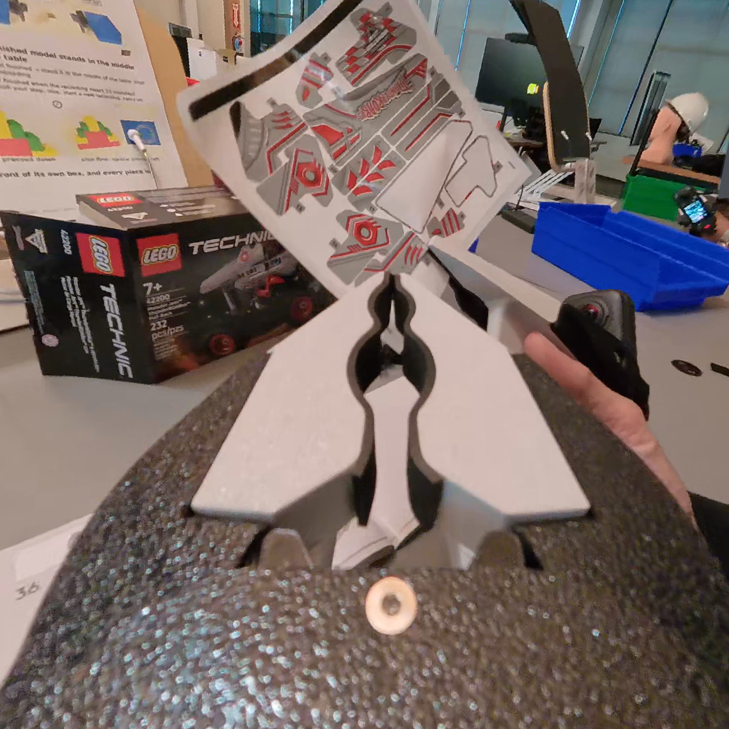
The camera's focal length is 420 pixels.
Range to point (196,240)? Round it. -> 13 inches
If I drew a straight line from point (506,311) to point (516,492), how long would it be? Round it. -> 5 inches
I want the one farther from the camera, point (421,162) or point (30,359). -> point (30,359)
